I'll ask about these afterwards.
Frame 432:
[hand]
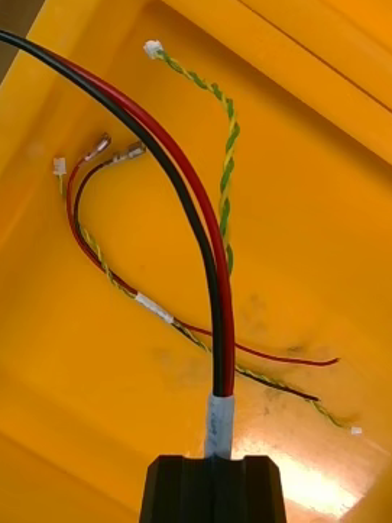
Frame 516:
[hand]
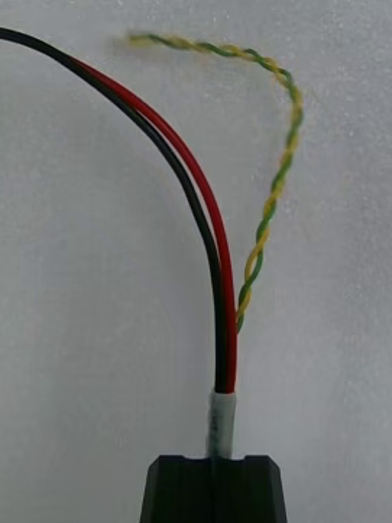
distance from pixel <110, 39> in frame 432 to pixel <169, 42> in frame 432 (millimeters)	27
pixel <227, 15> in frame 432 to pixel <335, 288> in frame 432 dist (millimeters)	159
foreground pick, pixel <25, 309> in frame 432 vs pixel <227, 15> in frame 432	pixel <227, 15> in frame 432
